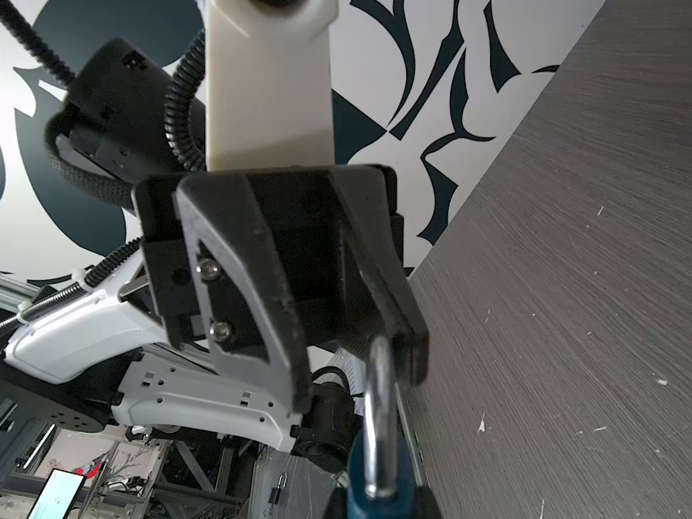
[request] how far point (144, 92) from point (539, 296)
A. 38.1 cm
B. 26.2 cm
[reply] A
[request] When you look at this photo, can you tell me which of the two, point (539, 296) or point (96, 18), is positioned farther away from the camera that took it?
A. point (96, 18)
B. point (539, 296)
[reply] A
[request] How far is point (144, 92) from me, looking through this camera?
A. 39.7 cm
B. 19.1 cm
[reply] B
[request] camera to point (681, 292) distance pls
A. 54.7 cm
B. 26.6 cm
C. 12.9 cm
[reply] B
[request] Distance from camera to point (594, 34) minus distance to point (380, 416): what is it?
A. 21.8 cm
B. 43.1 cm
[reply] B
